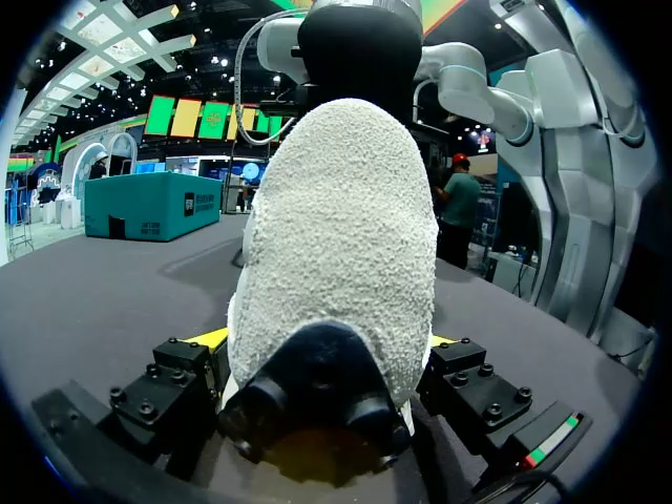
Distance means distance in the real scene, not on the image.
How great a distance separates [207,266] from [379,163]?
0.283m

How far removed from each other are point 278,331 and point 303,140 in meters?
0.055

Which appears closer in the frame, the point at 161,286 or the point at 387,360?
the point at 387,360

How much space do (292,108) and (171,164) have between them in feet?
19.661

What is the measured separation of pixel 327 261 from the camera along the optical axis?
0.056 meters

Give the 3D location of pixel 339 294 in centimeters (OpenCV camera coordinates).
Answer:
(0.3, 1.1, 5.4)

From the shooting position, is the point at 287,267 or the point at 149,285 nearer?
the point at 287,267

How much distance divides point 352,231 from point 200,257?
0.321 metres

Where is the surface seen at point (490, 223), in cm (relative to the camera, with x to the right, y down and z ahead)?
(170.0, -29.5, 186.7)

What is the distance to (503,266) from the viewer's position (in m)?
0.916

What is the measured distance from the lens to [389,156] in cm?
6.2

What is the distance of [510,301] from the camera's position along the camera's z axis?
25.1 cm

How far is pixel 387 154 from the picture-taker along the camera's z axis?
62mm

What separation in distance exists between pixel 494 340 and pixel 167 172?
1.789ft

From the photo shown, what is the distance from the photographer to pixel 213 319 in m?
0.158

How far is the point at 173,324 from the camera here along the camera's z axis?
136mm

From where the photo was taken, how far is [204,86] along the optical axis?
3705mm

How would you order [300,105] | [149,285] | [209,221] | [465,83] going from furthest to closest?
1. [209,221]
2. [465,83]
3. [149,285]
4. [300,105]

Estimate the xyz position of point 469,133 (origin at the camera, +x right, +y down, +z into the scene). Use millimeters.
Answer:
(3107, -2582, 3658)

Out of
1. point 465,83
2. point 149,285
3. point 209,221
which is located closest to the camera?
point 149,285

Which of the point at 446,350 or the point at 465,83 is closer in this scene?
the point at 446,350

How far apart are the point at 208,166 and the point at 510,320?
5.846m

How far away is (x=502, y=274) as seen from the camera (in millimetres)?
921
